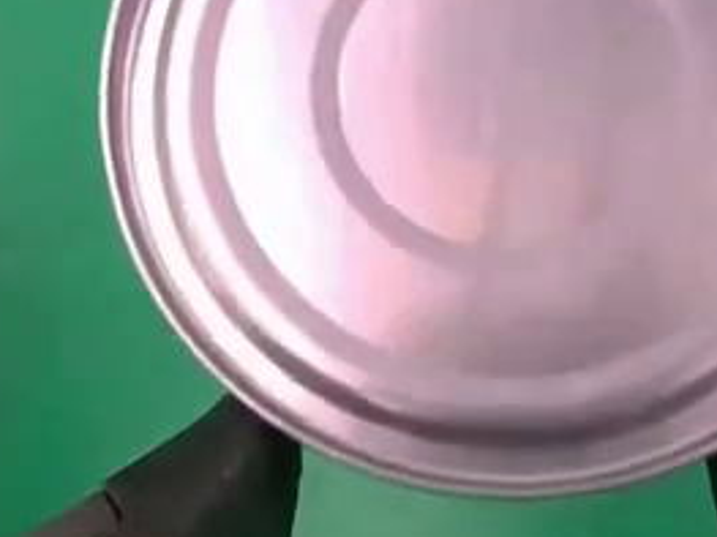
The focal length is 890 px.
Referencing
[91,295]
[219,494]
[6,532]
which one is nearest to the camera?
[219,494]

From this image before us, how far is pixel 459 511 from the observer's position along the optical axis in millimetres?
265

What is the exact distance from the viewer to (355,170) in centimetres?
9.3

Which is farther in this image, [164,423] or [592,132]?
[164,423]

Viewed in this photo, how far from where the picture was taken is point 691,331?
8.6 cm

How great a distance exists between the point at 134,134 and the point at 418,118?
0.03 meters

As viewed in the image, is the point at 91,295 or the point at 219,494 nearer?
the point at 219,494

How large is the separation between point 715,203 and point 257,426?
2.03 inches

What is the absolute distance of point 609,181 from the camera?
8.8cm

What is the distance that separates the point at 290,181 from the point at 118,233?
0.31 m

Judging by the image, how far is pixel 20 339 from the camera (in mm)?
360

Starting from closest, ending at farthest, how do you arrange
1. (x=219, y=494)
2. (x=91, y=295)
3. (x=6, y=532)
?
(x=219, y=494)
(x=6, y=532)
(x=91, y=295)

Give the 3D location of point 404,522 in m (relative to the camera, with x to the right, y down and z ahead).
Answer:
(0.014, 0.077, 0.266)

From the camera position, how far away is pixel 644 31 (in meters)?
0.09

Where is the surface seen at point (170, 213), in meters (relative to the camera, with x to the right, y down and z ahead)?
(-0.020, -0.006, 0.097)

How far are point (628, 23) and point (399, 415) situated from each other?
0.153ft

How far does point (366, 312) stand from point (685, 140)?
0.04 m

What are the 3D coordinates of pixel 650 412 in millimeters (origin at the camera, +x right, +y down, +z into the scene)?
(29, 14, 86)

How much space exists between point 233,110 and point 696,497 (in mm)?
206

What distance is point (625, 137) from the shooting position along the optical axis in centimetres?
8.8

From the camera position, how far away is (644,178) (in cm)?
8.8

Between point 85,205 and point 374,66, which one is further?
point 85,205

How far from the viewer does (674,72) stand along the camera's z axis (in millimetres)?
88
